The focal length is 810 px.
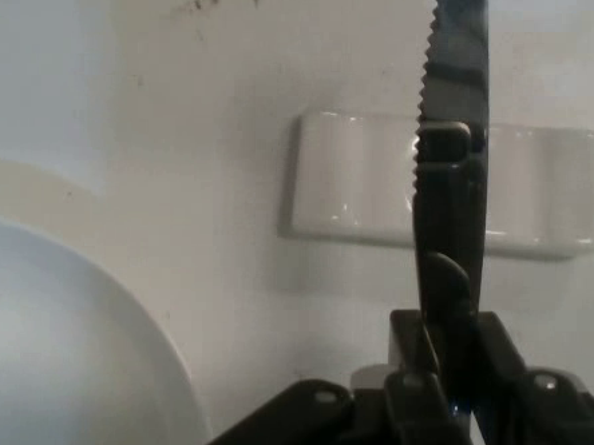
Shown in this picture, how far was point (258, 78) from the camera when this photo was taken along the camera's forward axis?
294 millimetres

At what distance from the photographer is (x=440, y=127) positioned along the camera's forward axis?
0.167 metres

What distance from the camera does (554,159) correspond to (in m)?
0.284

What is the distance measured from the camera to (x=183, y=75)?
0.961 feet

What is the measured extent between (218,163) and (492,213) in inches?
3.89

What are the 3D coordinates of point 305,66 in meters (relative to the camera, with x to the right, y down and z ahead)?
(0.003, -0.057, 0.294)

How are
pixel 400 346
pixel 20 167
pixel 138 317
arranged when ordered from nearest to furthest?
pixel 400 346 → pixel 138 317 → pixel 20 167

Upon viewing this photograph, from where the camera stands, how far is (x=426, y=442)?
113mm

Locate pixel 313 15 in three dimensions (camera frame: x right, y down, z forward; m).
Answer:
(0.006, -0.076, 0.295)

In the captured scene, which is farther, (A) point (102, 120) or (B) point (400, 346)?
(A) point (102, 120)

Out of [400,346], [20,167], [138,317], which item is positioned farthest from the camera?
[20,167]

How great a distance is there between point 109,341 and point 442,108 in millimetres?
160

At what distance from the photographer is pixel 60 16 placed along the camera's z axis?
0.959 feet

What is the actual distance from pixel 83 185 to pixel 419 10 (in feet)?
0.450

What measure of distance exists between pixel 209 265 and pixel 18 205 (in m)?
0.071

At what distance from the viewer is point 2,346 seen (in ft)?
0.929

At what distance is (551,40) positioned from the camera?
29.7 centimetres

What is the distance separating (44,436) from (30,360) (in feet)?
0.088

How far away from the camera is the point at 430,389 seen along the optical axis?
13.6cm

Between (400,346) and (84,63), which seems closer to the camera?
(400,346)

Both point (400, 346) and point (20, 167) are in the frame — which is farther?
point (20, 167)

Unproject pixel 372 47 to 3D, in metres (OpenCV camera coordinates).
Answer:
(0.028, -0.064, 0.295)

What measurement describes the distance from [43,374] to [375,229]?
0.126 meters
